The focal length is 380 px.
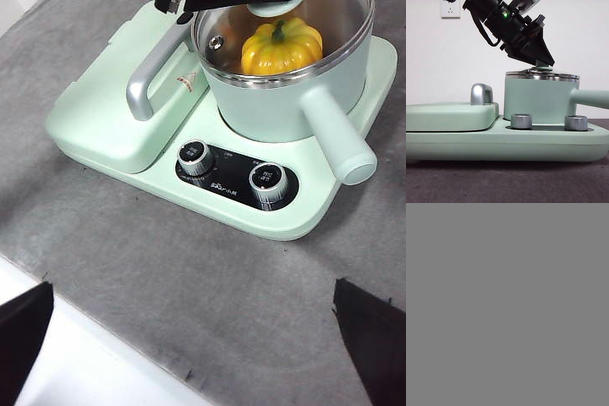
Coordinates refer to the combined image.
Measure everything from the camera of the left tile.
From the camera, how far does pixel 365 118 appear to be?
369 millimetres

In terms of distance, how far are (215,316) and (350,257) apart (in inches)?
5.44

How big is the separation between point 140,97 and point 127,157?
0.210 ft

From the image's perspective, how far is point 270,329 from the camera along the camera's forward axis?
34.6cm

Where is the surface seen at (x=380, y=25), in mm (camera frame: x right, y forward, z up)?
(228, 497, 228)

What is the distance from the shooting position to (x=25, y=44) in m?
0.777

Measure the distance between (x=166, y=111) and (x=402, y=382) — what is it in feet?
1.191

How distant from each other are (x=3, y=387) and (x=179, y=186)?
1.000ft

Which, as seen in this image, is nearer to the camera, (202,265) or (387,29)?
(202,265)

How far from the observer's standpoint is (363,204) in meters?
0.381

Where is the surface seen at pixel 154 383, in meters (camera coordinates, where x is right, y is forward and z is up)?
(-0.045, 0.352, -0.166)

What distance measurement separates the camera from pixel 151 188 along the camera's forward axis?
1.366ft

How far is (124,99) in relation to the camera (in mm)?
436

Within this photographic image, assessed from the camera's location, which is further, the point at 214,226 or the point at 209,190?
the point at 214,226

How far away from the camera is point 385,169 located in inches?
15.45

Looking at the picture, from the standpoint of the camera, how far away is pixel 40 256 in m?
0.474

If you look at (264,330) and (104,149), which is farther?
(104,149)

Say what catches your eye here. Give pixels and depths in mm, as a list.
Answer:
- pumpkin [281,47]: 374 mm
- black control panel [234,177]: 375 mm
